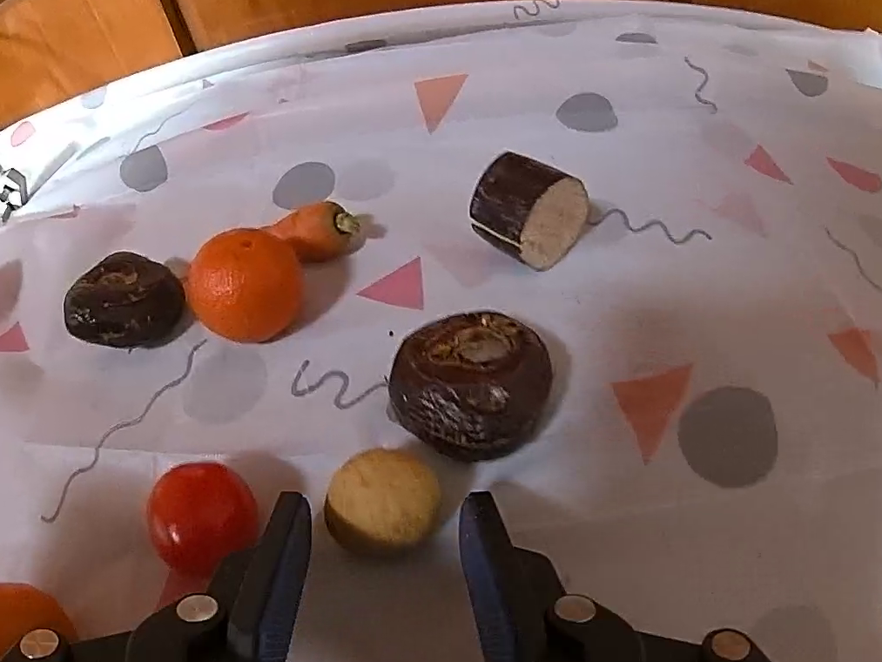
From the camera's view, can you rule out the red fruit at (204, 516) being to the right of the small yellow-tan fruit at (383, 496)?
yes
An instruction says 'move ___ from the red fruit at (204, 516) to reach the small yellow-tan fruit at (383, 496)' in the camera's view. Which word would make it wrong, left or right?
left
